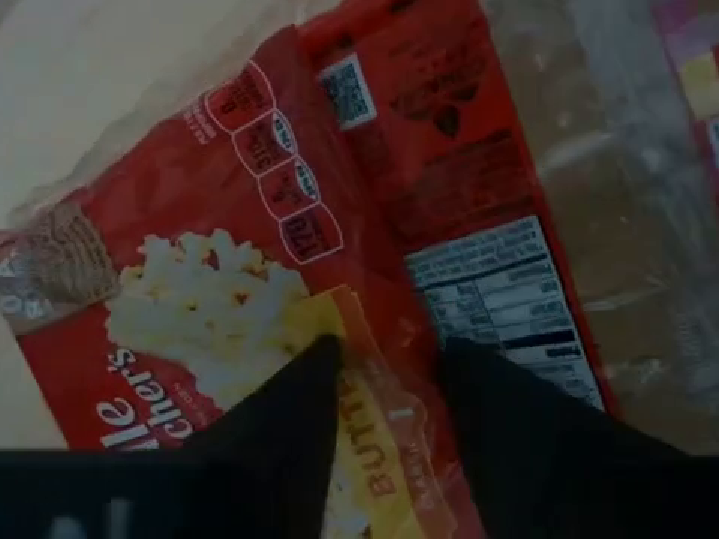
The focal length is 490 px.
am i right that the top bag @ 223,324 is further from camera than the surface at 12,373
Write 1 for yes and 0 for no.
0

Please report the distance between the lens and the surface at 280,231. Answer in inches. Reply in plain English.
The surface at 280,231 has a depth from the camera of 4 in.

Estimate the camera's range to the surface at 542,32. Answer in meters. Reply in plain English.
The surface at 542,32 has a depth from the camera of 0.09 m.

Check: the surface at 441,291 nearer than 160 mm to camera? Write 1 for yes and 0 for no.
1

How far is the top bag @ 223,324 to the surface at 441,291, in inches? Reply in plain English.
A straight line from the top bag @ 223,324 to the surface at 441,291 would be 2 in long.

